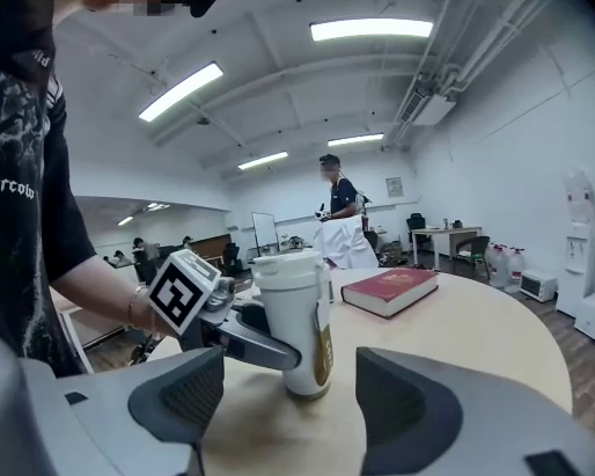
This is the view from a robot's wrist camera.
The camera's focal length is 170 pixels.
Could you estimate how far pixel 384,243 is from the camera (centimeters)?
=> 489
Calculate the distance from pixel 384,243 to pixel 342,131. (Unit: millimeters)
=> 3265
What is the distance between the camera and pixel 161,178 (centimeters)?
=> 315
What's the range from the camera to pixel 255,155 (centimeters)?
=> 470
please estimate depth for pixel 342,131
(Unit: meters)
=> 4.18
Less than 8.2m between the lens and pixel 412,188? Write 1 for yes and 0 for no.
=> 1
